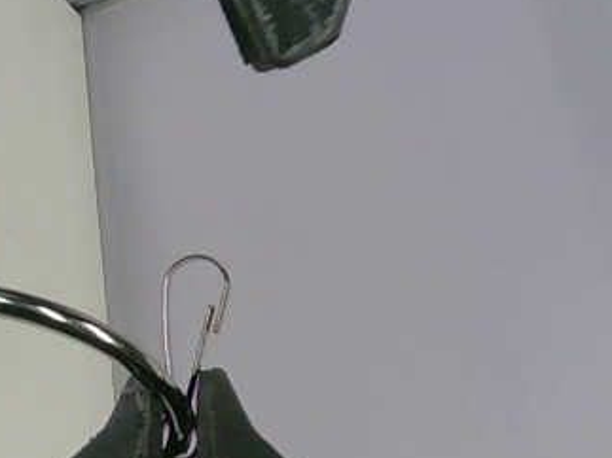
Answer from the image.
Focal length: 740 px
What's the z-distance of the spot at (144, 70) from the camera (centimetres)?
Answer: I'd say 91.8 centimetres.
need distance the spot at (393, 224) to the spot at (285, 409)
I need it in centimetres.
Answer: ~22.2 centimetres
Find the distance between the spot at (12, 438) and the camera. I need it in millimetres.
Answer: Around 578 millimetres.
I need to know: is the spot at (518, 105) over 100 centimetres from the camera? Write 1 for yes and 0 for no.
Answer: 0
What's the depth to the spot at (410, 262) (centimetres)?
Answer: Roughly 77.1 centimetres.
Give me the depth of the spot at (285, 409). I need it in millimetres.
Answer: Estimated at 756 millimetres.
